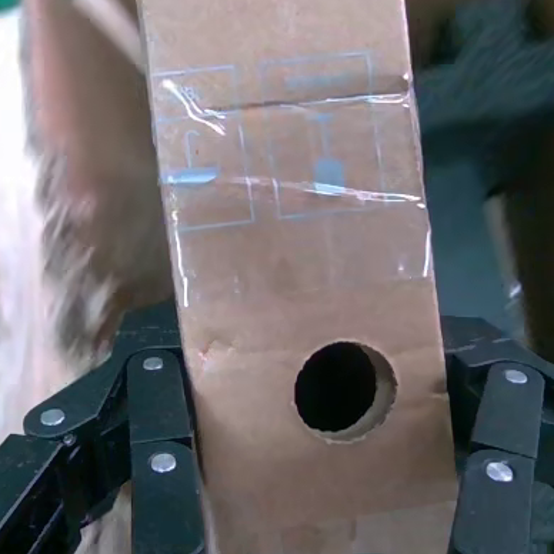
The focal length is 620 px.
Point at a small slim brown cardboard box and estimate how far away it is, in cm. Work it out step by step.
Pixel: (294, 204)
Edges: (171, 259), (428, 231)
Span in the image = sqrt((428 - 171)^2 + (259 - 231)^2) = 259 px
Real span ≈ 5.3 cm
Distance from the camera = focal length * real span / span in the image = 620 * 5.3 / 259 = 12.7 cm
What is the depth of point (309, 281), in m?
0.13
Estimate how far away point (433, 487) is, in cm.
13.0
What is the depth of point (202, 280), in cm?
12.6
